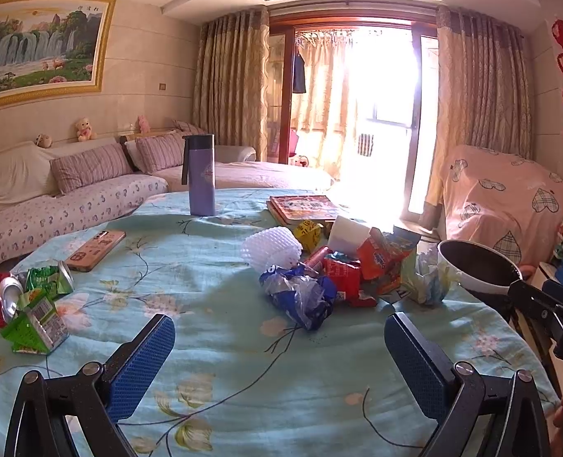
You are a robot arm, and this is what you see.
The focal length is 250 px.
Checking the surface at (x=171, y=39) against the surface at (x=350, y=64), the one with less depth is the surface at (x=171, y=39).
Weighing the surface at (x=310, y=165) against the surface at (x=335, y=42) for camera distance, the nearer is the surface at (x=335, y=42).
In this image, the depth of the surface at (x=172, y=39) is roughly two hundred seventeen centimetres.
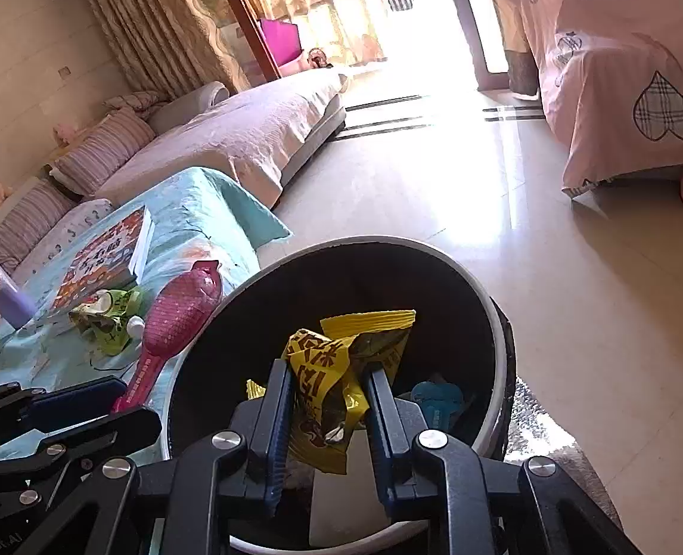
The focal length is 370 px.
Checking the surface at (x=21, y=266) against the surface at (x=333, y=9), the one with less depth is the surface at (x=21, y=266).
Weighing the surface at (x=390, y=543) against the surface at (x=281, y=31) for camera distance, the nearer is the surface at (x=390, y=543).
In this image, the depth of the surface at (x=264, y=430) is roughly eight centimetres.
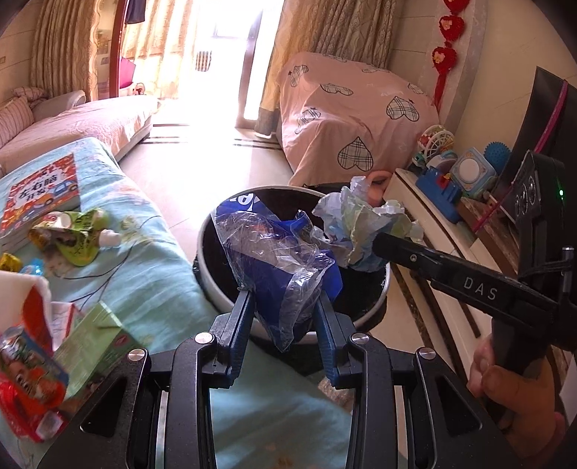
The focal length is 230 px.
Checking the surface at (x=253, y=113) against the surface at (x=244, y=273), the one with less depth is the surface at (x=244, y=273).
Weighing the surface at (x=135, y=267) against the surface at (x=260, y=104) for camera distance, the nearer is the surface at (x=135, y=267).
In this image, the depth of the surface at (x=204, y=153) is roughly one hundred fifty-one centimetres.
